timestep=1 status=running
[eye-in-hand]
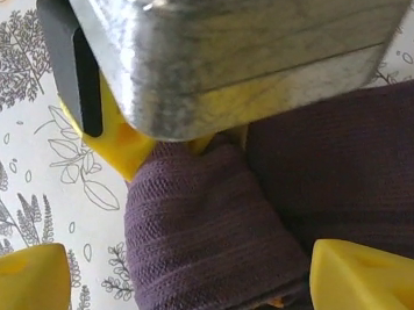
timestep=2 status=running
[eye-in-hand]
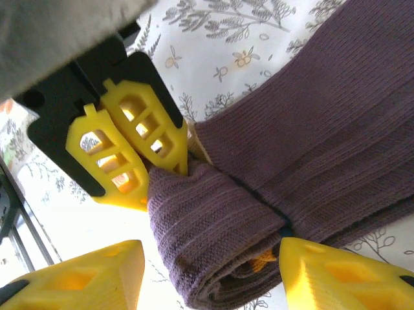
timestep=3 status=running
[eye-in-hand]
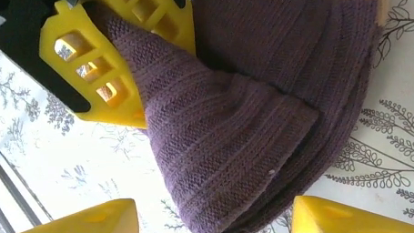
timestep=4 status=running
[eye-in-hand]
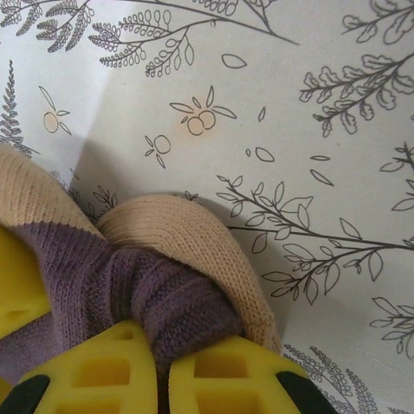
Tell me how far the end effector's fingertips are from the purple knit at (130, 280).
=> 20 mm
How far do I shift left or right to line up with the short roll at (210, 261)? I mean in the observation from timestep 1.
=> right by 6 mm
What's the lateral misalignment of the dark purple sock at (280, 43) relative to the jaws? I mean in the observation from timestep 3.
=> right by 26 mm
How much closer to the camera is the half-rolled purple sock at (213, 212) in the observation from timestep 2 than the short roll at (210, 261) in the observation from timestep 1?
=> 27 mm
